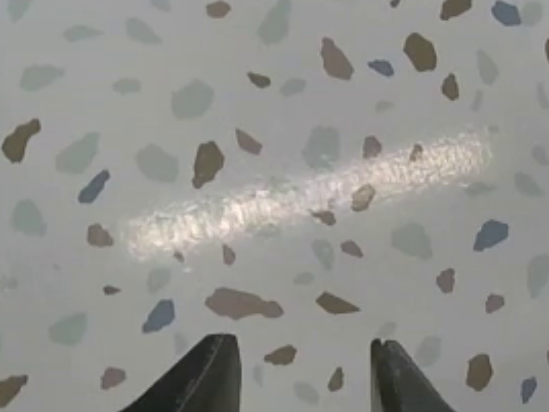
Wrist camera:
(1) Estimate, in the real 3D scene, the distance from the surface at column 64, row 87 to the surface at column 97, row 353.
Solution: Approximately 107 millimetres.
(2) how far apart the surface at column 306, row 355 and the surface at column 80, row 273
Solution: Approximately 95 millimetres.
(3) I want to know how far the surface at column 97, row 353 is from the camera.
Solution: Approximately 315 millimetres.
